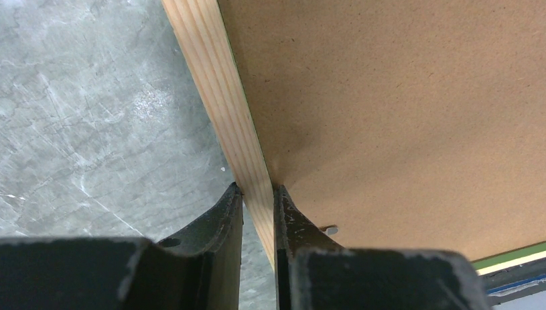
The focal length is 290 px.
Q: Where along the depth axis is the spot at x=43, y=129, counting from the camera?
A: Roughly 120 millimeters.
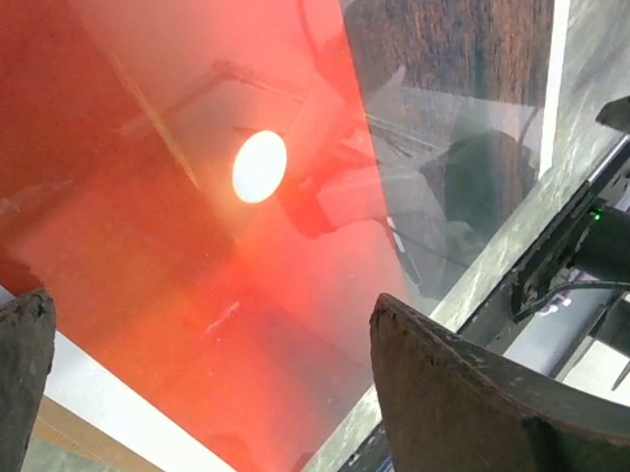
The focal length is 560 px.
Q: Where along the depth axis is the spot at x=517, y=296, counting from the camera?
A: Roughly 501 millimeters.
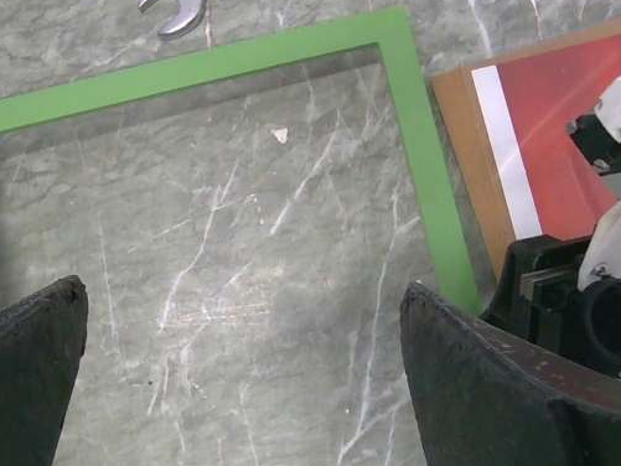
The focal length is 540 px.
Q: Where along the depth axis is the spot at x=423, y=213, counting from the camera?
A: Roughly 352 millimeters.
